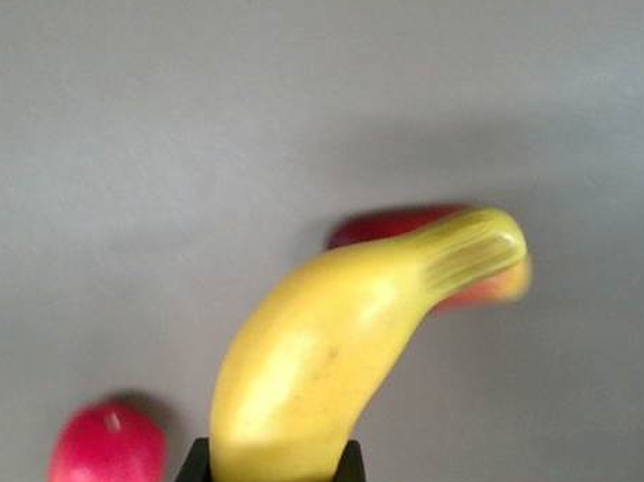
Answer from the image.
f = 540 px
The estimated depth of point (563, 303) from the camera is 36.4 centimetres.
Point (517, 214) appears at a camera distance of 35.6 centimetres.
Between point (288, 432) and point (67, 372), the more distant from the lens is point (67, 372).
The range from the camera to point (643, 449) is 37.5 centimetres.
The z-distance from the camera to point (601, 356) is 36.8 centimetres.
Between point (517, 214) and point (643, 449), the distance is 19.3 centimetres.
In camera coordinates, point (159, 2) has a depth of 34.4 centimetres.
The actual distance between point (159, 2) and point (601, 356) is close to 37.1 centimetres.
